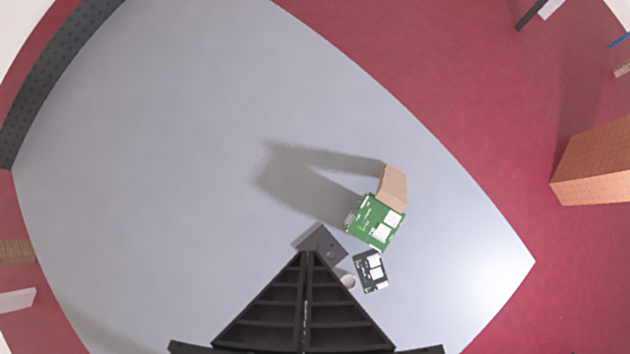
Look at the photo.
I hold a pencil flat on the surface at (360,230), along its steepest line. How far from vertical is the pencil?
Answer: 90 deg
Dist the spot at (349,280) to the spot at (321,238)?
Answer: 10.4 cm
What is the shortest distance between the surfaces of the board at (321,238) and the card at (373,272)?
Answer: 0.9 cm
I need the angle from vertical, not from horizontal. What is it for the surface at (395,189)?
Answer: 31 deg
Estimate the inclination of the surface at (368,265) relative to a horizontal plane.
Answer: 0 deg
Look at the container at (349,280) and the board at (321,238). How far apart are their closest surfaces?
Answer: 2.3 cm
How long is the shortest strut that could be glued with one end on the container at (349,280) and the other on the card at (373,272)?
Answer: 0.8 cm
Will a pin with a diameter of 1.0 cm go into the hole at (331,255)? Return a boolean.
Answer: true
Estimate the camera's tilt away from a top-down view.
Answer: 7 deg
